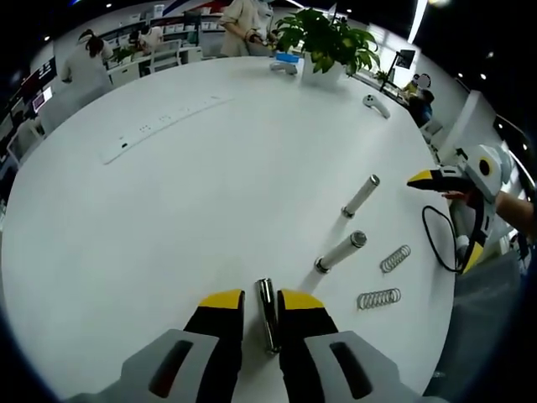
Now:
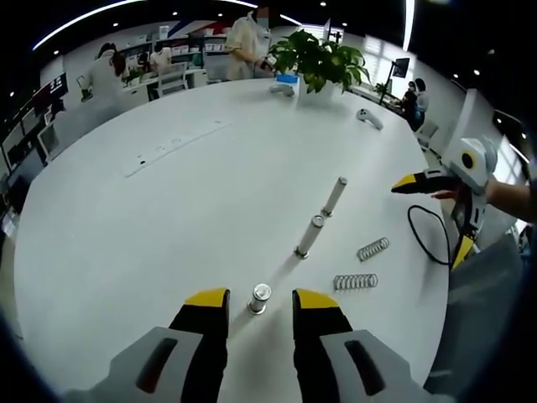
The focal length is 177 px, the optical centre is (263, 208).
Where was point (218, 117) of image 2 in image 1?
[215, 93]
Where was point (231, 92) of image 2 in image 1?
[228, 68]
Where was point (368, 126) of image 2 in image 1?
[375, 113]
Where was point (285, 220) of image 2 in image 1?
[302, 222]
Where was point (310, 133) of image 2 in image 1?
[319, 116]
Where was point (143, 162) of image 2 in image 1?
[125, 144]
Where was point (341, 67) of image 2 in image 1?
[353, 49]
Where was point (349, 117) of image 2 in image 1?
[354, 103]
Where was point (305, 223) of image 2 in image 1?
[325, 226]
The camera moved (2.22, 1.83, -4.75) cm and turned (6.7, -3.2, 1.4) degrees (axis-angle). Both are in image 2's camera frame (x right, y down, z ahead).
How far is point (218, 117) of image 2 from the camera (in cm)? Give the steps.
In image 1: (215, 93)
Lens distortion: too large to triangulate
Depth by eye ≈ 43.3 cm
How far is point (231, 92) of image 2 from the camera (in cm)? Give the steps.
In image 1: (228, 68)
Lens distortion: too large to triangulate
Depth by eye ≈ 67.4 cm
